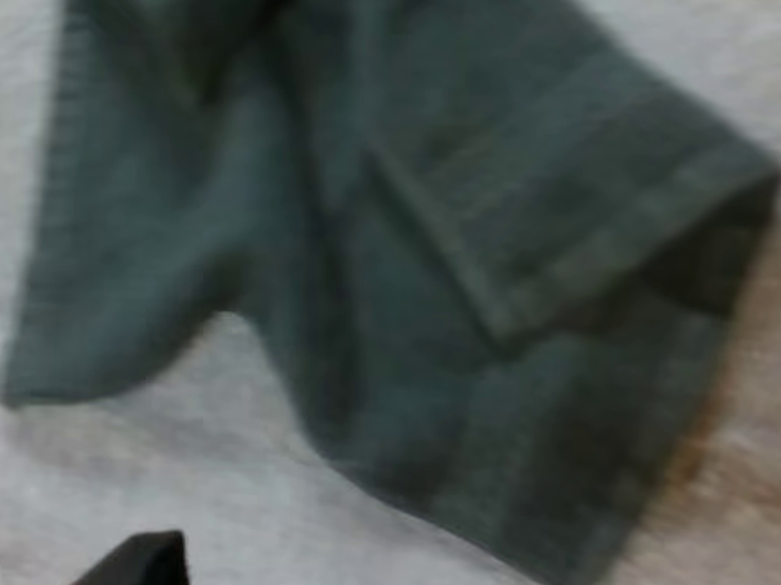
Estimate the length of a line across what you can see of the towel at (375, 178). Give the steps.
True span: about 26.3 cm
Opposite edges: (57, 70), (734, 300)
Span in the image = sqrt((734 - 57)^2 + (300 - 70)^2) = 715 px
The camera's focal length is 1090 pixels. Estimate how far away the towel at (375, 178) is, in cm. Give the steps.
Depth = focal length * true span / span in the image = 1090 * 26.3 / 715 = 40.1 cm
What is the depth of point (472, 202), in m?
0.39
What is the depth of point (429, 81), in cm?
39.9
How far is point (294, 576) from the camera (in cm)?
39.1
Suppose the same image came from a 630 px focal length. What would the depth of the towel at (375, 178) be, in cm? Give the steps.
Depth = focal length * true span / span in the image = 630 * 26.3 / 715 = 23.2 cm
